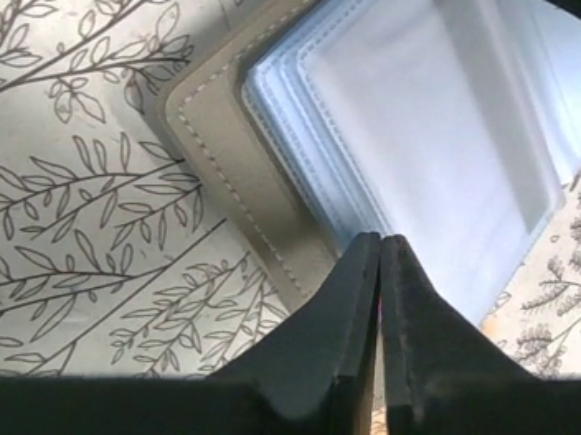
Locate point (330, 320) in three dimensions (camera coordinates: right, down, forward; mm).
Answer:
(6, 14, 96)

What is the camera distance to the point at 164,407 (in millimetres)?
34

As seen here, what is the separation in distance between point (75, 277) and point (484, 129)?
0.324ft

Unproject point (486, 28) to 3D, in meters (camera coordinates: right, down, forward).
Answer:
(0.047, -0.045, 0.162)

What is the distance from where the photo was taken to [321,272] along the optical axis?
16.1 cm

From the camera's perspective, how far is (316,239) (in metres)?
0.16

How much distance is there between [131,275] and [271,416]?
4.04 inches

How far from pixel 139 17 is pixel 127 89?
0.041 ft

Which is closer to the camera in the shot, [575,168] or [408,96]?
[408,96]

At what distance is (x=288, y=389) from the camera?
0.07 metres

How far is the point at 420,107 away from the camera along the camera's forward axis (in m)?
0.16

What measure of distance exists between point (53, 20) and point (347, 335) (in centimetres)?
6.9

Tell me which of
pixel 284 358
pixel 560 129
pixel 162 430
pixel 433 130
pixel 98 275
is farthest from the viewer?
pixel 560 129

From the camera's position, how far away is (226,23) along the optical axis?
0.13 meters

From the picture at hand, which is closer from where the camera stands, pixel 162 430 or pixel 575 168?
pixel 162 430

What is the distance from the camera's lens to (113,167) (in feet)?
0.42

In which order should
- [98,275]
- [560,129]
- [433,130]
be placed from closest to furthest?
[98,275], [433,130], [560,129]

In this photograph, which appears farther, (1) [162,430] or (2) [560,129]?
(2) [560,129]

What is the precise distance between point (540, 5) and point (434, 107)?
0.153 ft

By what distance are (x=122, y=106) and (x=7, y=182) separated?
0.02 m

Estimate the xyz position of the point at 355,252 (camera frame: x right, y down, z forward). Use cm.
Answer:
(1.2, 0.6, 12.8)

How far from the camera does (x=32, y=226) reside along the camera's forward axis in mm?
124

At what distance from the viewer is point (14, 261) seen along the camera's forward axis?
124mm
